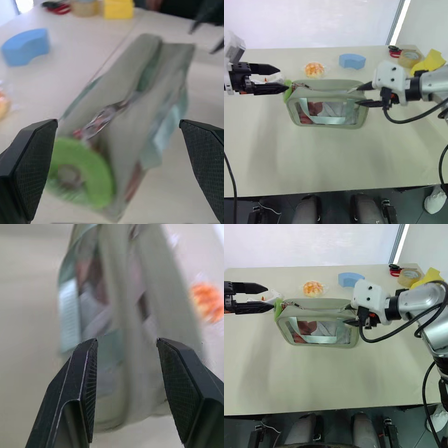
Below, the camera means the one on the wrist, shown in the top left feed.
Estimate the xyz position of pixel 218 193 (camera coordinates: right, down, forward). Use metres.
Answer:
(0.040, 0.031, 0.071)

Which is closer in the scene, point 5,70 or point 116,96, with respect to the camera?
point 116,96

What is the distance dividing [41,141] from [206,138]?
0.231 ft

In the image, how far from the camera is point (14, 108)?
1.170 feet

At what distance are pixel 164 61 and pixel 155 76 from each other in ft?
0.119

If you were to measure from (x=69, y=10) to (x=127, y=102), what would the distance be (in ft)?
1.983

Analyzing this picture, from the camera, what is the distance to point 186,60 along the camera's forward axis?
0.251 metres

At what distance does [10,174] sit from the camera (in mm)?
55

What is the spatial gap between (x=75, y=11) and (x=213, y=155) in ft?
2.253

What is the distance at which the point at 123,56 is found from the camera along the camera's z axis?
0.261 m

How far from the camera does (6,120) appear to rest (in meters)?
0.338

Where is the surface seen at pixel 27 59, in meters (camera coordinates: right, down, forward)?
(-0.210, -0.132, 0.447)

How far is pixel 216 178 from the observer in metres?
0.073

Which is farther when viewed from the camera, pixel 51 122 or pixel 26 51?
pixel 26 51

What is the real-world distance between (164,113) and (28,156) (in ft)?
0.517

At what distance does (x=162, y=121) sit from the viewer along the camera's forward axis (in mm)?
203

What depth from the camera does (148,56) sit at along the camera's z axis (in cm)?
26.0

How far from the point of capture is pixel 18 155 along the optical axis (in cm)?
6.2

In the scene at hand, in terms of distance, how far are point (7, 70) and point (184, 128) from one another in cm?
44.9

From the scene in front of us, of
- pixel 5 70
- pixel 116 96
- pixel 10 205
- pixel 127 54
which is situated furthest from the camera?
pixel 5 70

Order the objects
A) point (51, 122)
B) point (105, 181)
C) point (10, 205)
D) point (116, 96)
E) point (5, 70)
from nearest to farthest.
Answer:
point (10, 205) → point (51, 122) → point (105, 181) → point (116, 96) → point (5, 70)

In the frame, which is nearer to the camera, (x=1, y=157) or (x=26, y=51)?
(x=1, y=157)

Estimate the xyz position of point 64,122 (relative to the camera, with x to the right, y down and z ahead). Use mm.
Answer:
(-45, 10, 175)
